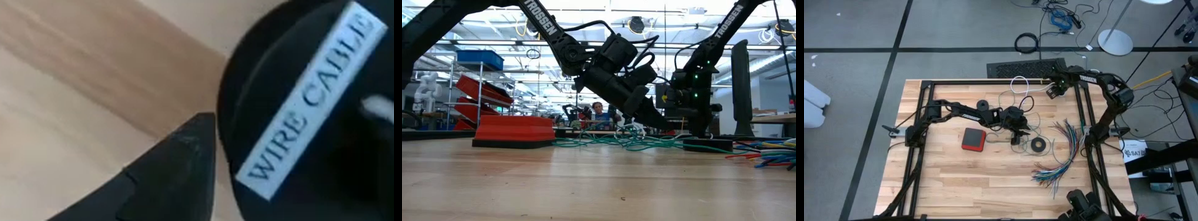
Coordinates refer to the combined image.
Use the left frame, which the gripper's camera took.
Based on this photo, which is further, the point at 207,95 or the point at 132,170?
the point at 207,95

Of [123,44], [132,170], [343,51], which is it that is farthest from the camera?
[123,44]

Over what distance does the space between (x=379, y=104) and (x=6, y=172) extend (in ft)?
0.316

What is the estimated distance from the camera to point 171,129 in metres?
0.127

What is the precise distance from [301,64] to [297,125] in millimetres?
14

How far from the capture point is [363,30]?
0.097 meters

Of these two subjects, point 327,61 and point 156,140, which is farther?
point 156,140

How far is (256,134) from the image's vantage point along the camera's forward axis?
102mm

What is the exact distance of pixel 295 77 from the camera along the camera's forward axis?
3.94 inches

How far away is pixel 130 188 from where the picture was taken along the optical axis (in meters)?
0.072

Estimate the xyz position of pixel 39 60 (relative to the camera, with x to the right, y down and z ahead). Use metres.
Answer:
(-0.040, -0.013, 0.121)

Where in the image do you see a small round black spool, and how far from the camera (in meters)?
(373,133), 0.098 meters

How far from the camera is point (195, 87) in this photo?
12.4cm

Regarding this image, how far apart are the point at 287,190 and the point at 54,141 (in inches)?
2.45

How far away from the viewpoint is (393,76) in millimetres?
100

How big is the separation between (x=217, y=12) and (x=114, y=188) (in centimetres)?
6.2

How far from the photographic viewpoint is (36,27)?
0.391 feet

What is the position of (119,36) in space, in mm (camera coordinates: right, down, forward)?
(-20, -19, 120)
